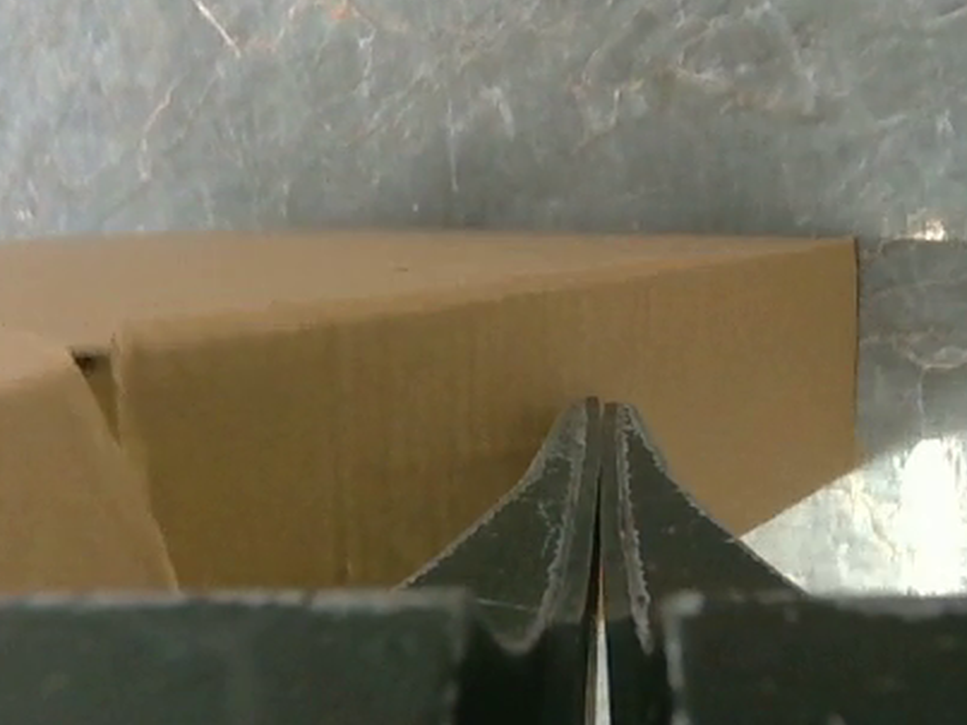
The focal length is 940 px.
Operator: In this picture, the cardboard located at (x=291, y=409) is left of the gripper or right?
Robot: Left
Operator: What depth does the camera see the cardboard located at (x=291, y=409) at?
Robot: 11.1 centimetres
